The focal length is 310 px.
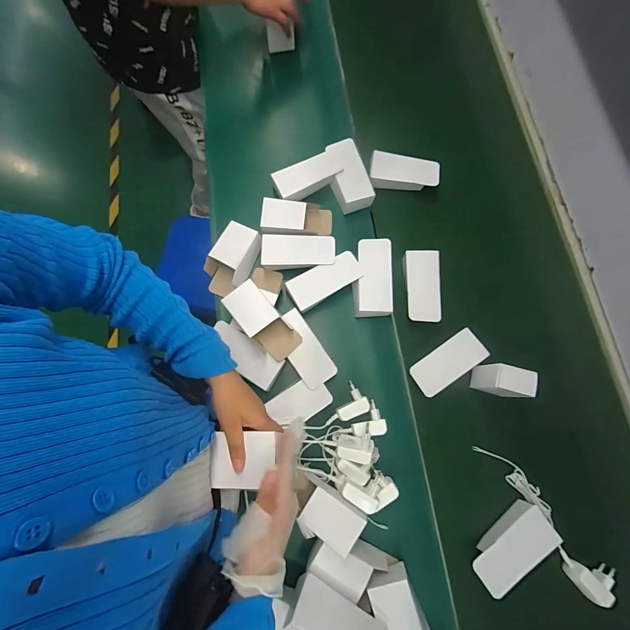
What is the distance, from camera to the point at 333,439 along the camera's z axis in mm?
555

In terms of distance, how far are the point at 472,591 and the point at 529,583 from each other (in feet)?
0.33

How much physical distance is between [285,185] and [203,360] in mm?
426

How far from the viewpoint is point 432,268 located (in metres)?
0.61

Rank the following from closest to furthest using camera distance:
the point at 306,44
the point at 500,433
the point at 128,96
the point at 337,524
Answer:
1. the point at 337,524
2. the point at 500,433
3. the point at 306,44
4. the point at 128,96

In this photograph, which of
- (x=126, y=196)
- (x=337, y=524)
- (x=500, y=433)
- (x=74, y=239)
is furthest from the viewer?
(x=126, y=196)

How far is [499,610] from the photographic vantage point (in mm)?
547

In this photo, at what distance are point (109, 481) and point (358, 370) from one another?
1.508ft

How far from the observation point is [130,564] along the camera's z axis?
0.20 m

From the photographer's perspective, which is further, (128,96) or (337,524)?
(128,96)

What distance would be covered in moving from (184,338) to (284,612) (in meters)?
0.44

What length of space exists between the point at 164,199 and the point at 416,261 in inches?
70.65

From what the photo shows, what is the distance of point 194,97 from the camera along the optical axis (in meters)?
0.83

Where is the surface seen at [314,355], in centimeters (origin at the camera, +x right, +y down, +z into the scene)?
(0.0, 7.3, 57.3)

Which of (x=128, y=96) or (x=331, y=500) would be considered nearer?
(x=331, y=500)

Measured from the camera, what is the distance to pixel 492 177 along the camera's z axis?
0.66m

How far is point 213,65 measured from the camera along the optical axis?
2.596ft

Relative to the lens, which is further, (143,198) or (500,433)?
(143,198)

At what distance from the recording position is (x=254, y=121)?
841mm

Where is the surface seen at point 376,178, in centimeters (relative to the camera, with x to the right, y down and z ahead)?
(13.0, -28.9, 66.6)

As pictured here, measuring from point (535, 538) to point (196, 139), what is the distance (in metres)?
1.27

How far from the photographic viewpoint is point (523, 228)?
0.68 m

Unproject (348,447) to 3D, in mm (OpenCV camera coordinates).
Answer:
(56, 219, 520)
